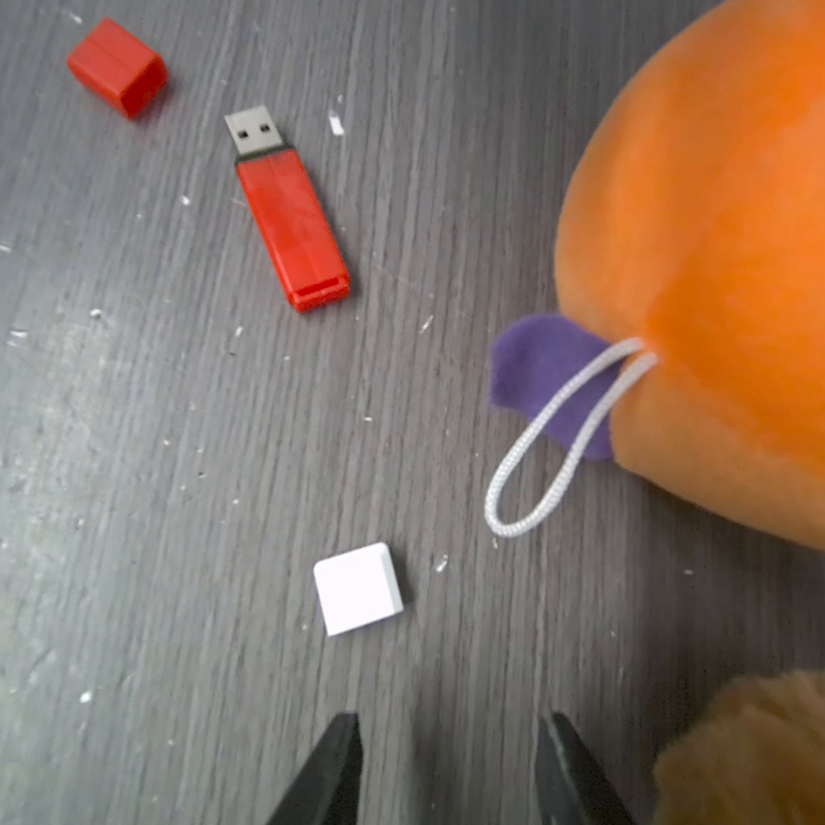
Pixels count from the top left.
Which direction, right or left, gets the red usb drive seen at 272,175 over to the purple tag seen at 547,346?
right
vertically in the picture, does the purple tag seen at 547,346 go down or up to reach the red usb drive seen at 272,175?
up
